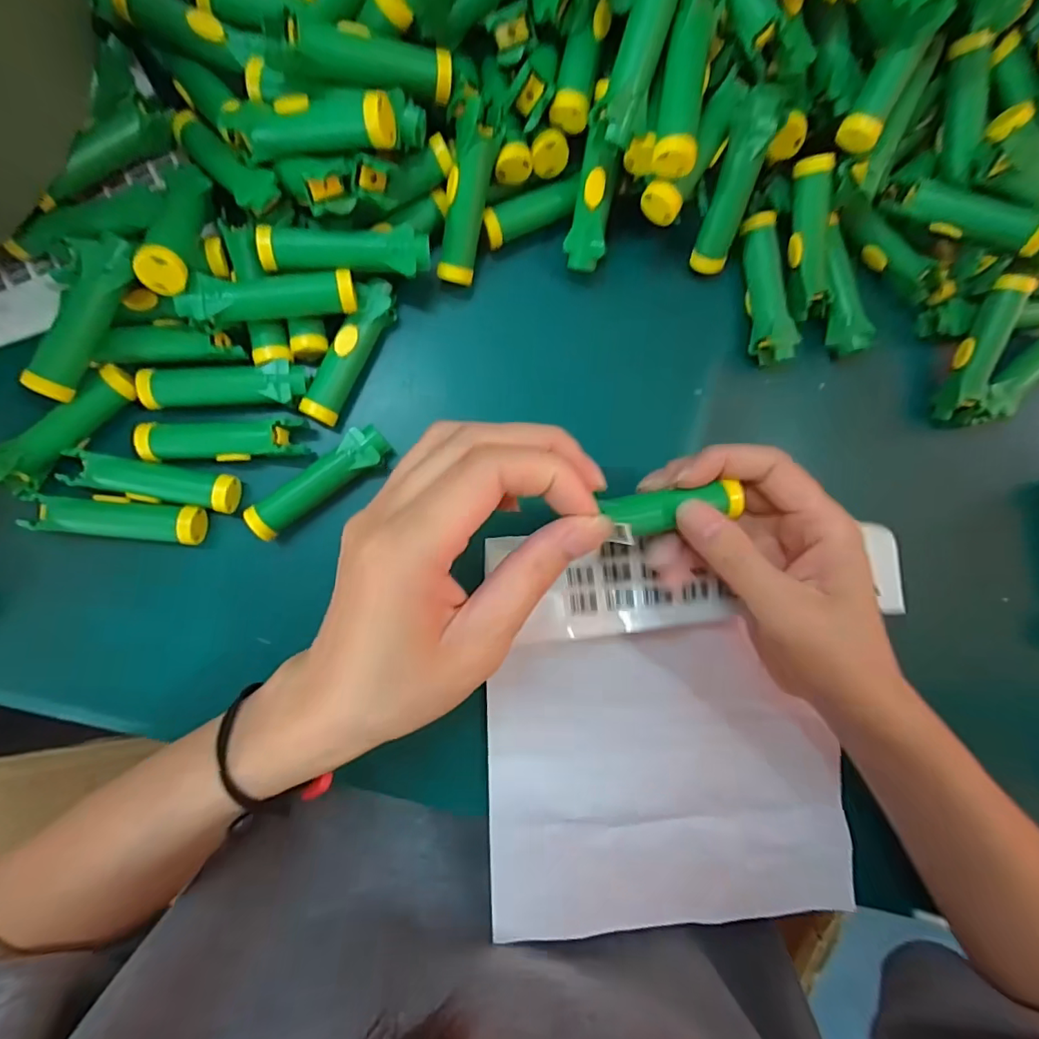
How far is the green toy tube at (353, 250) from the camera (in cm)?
26.2
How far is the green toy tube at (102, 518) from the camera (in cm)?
26.8
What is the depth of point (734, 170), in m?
0.260
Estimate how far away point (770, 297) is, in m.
0.289
